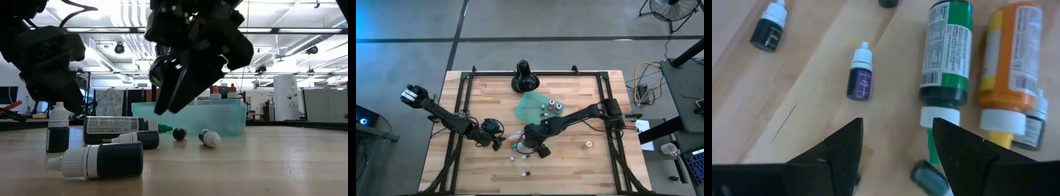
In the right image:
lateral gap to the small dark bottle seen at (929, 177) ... 2 cm to the right
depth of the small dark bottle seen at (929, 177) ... 12 cm
